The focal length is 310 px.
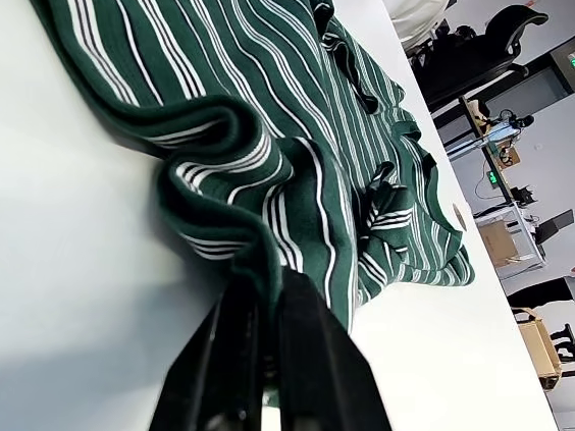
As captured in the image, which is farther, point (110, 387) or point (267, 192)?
point (267, 192)

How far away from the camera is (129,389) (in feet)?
0.26

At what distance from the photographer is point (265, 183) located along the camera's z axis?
0.394 feet

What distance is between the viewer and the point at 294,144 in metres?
0.13

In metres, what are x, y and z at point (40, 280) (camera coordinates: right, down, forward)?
(-0.062, 0.016, 0.076)

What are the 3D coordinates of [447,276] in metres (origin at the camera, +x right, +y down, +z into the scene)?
(0.163, 0.063, 0.315)

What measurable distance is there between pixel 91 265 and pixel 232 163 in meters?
0.05

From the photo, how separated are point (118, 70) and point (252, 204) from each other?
64 mm

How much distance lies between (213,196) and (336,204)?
0.05m

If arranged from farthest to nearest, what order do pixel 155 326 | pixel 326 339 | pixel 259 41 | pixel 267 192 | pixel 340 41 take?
pixel 340 41, pixel 259 41, pixel 267 192, pixel 155 326, pixel 326 339

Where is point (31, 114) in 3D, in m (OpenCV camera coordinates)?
(-0.074, -0.029, 0.090)

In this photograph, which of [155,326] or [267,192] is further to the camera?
[267,192]

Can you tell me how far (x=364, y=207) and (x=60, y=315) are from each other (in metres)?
0.17

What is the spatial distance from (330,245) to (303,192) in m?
0.02

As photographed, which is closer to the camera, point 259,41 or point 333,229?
point 333,229

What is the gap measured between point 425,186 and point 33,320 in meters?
0.37

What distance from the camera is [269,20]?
212 mm

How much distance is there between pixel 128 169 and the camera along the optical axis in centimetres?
10.4

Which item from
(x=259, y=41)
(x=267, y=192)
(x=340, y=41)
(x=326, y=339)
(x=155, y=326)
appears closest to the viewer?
(x=326, y=339)

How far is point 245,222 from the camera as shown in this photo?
0.300 ft

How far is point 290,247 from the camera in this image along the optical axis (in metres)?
0.12

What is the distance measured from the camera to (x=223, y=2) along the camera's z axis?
18.5 centimetres

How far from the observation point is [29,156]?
0.09 m
